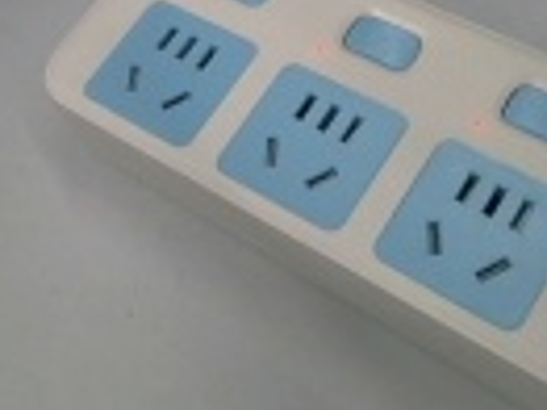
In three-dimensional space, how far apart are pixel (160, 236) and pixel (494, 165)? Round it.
3 in

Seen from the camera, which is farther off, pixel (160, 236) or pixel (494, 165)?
pixel (160, 236)

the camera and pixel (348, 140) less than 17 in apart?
yes

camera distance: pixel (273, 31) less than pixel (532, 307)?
no

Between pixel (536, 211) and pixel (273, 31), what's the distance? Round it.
3 in

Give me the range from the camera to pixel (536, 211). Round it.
8 in

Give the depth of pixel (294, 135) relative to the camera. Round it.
9 in

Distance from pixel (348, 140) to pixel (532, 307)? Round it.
2 in

